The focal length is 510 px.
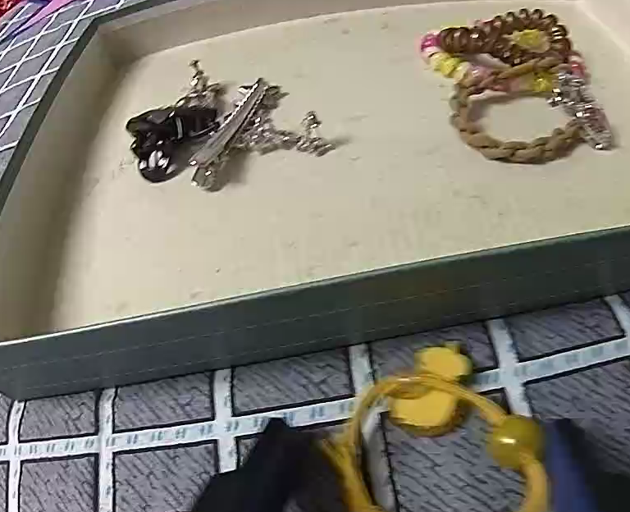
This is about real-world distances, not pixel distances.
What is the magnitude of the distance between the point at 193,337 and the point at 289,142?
0.310ft

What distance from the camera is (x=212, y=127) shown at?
0.651 feet

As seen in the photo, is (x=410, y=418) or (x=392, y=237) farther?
(x=392, y=237)

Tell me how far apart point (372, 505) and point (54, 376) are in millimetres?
98

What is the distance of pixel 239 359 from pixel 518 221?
0.315 ft

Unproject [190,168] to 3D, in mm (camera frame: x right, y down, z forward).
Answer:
(-50, -34, 194)

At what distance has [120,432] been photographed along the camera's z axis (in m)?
0.135

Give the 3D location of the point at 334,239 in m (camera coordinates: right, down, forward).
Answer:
(0.006, -0.005, 0.160)

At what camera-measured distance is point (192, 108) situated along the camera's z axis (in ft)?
0.640

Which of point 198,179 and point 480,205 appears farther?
point 198,179

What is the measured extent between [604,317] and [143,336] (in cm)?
12.7

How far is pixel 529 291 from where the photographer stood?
0.411ft

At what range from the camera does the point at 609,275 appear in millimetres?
122

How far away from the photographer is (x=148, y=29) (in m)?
0.261

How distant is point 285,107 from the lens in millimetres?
208

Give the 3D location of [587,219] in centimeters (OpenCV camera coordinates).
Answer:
(8.9, -1.3, 15.0)

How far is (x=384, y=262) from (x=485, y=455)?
6.4 centimetres

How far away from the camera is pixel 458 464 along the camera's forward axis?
114mm

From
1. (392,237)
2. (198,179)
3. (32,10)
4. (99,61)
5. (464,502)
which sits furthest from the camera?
(32,10)

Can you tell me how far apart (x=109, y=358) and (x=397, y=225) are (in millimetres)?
96

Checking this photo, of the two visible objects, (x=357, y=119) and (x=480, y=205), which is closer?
(x=480, y=205)

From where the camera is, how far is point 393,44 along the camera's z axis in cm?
23.0

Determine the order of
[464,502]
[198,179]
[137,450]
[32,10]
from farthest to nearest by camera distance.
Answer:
[32,10] > [198,179] > [137,450] > [464,502]
